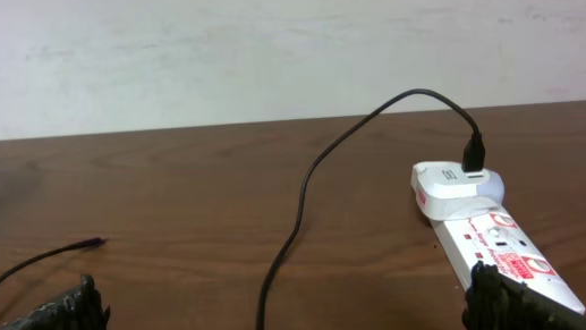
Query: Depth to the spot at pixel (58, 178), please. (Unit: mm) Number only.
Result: 510
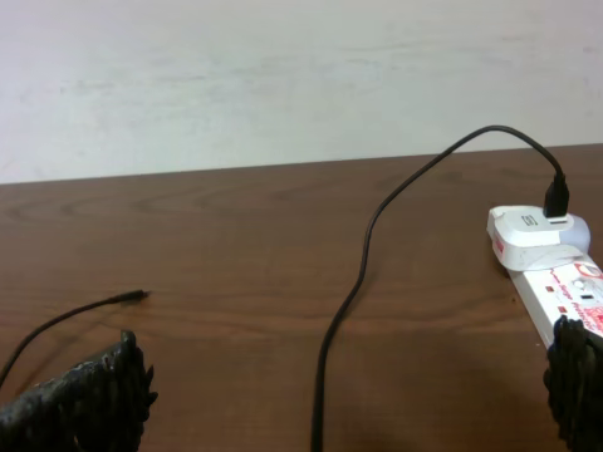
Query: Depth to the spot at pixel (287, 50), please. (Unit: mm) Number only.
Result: 545
